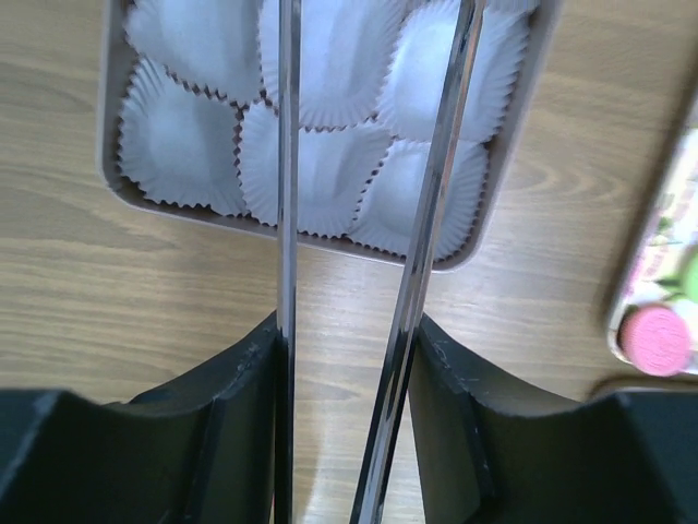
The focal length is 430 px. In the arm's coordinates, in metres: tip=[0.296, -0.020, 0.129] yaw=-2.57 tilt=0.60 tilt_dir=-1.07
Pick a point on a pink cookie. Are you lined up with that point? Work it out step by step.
Pink cookie: pixel (656, 337)
Going straight down, the gripper lands at: (342, 262)
Offset right in the picture ~ 0.206 m
Offset up in the picture ~ -0.067 m
Picture right, in the arm's axes = (cos(yaw), sin(yaw)) = (cos(-2.57), sin(-2.57)) = (-0.841, -0.541)
Picture up, in the arm's axes = (-sin(yaw), cos(yaw)) = (0.541, -0.841)
Move = offset right * picture right + offset up * picture up = 0.206 * (-0.841, -0.541) + (-0.067) * (0.541, -0.841) = (-0.209, -0.055) m
Target = tip + move = (0.296, -0.020) + (-0.209, -0.055) = (0.087, -0.075) m
Distance to move = sqrt((-0.209)**2 + (-0.055)**2) = 0.216 m
Lined up (within 0.02 m)? 0.216 >= 0.02, so no
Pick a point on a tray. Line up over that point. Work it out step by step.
Tray: pixel (117, 54)
Going straight down, the gripper lands at: (342, 262)
Offset right in the picture ~ -0.100 m
Offset up in the picture ~ 0.099 m
Picture right, in the arm's axes = (cos(yaw), sin(yaw)) = (cos(-2.57), sin(-2.57)) = (-0.841, -0.541)
Picture up, in the arm's axes = (-sin(yaw), cos(yaw)) = (0.541, -0.841)
Move = offset right * picture right + offset up * picture up = -0.100 * (-0.841, -0.541) + 0.099 * (0.541, -0.841) = (0.138, -0.029) m
Target = tip + move = (0.296, -0.020) + (0.138, -0.029) = (0.434, -0.049) m
Distance to move = sqrt(0.138**2 + (-0.029)**2) = 0.141 m
Lined up before moving (within 0.02 m)? 0.141 >= 0.02, so no
